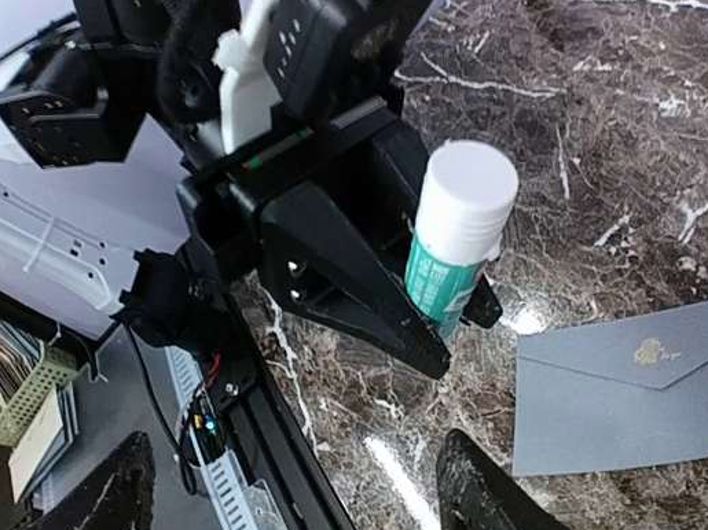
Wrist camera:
<question>left or right to line up w/ the glue stick located at (x=469, y=183)?</question>
<answer>Right.</answer>
<question>How far do I shift left or right to line up with the envelope located at (x=646, y=389)?</question>
<answer>9.4 in to the right.</answer>
<question>Say the depth of the glue stick located at (x=469, y=183).</question>
<answer>4.2 in.</answer>
<question>If I want the jaws centered on the glue stick located at (x=469, y=183) vertically in the wrist view, how far up or down do I go?</question>
<answer>1.9 in up.</answer>
<question>What's the approach distance from the fingertips to the envelope located at (x=646, y=389)?</question>
<answer>4.3 in.</answer>
